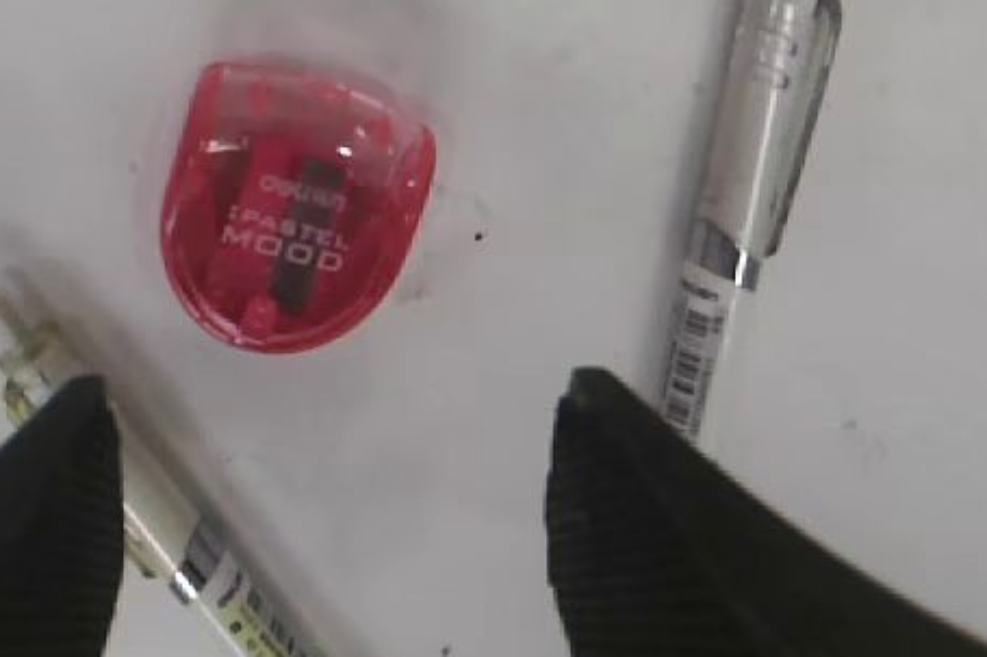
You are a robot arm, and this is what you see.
Determine how far the end effector tips are from the grey pen near x=792, y=14. Answer in a sentence.
=> The gap is 8.9 centimeters.
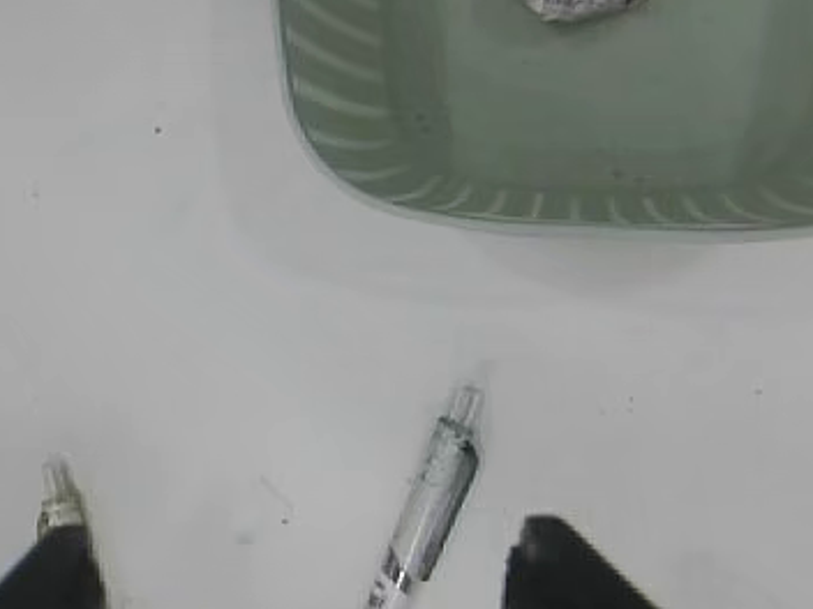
Determine how far the end effector tips are from the grey pen near x=451, y=462. Answer in a sentence.
=> The gap is 21.8 centimeters.
